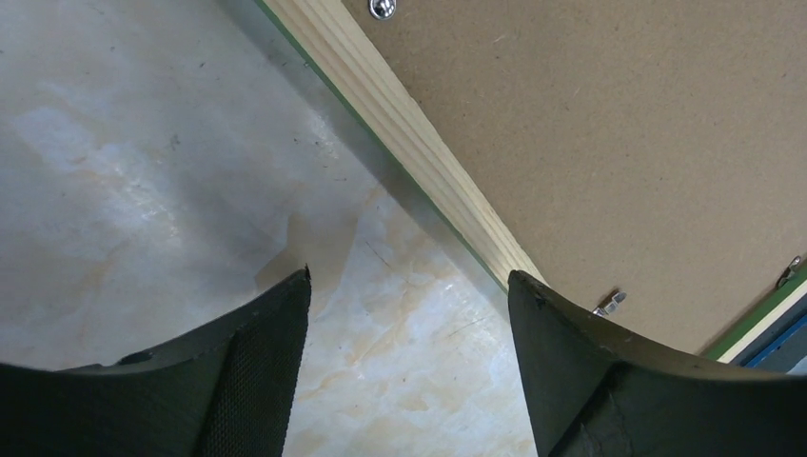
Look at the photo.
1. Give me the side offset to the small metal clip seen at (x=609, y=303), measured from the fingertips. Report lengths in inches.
right 4.0 in
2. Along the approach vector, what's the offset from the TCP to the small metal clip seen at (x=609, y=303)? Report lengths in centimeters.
roughly 2.4 cm
